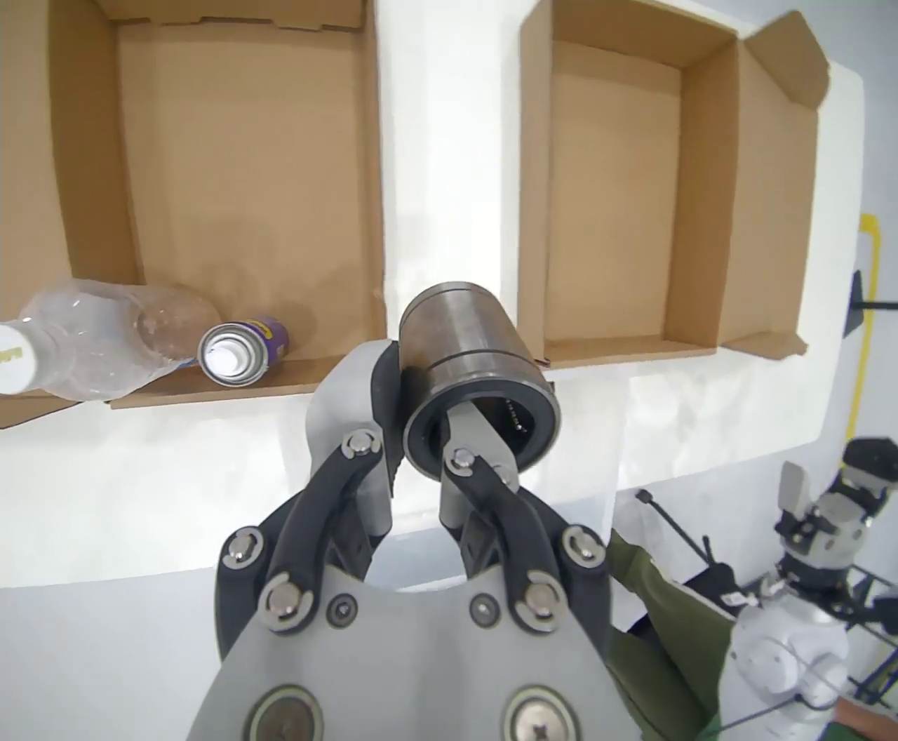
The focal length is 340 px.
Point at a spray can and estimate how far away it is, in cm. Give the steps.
Location: (242, 347)
Edge pixels: (240, 321), (246, 386)
Apparent span = √((246 − 240)² + (386 − 321)²) = 65 px
True span ≈ 4.5 cm
Distance from the camera = focal length × true span / apparent span = 340 × 4.5 / 65 = 23.5 cm
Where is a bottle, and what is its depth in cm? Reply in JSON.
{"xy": [92, 337], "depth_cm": 15.6}
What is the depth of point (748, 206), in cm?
33.4
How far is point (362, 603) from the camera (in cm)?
6.1
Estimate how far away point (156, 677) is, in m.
1.193
